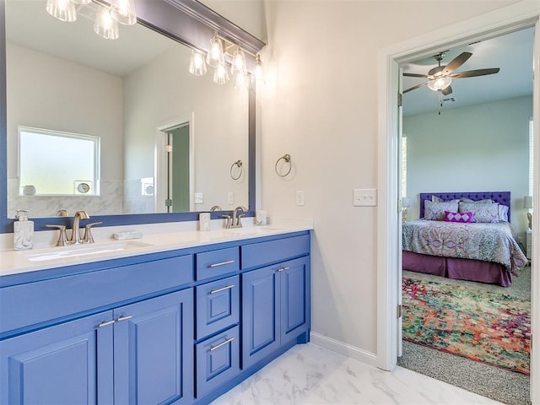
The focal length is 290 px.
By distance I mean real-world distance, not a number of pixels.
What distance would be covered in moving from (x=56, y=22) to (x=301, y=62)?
1571 millimetres

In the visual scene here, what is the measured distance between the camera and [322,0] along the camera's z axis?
2129 millimetres

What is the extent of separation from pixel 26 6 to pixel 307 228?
6.58 feet

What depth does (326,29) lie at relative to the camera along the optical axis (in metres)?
2.11

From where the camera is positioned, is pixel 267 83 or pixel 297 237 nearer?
pixel 297 237

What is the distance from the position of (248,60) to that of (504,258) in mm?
3591

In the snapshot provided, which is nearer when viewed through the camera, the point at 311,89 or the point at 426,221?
the point at 311,89

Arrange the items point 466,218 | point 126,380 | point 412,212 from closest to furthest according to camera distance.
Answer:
1. point 126,380
2. point 466,218
3. point 412,212

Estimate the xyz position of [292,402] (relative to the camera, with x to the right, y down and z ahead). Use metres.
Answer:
(0.12, 1.07, 1.53)

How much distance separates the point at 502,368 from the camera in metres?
1.82

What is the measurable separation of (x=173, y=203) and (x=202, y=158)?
0.45 meters

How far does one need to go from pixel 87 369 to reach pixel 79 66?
1.52 m

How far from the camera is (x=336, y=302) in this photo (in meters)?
2.07

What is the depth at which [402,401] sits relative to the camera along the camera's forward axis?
1.54 metres

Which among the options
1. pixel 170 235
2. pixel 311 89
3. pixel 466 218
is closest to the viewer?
pixel 170 235

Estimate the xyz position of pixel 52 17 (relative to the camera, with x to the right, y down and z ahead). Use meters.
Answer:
(-1.11, -0.95, 1.47)

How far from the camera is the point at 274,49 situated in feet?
8.07

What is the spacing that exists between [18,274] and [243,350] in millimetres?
1148

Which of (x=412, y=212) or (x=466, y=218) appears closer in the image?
(x=466, y=218)

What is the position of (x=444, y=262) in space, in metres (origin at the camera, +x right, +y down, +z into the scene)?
(2.35, 0.81, 3.87)

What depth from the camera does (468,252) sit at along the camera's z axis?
3.62 meters

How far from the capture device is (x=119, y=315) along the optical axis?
115 cm

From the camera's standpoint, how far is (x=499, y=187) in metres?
5.12
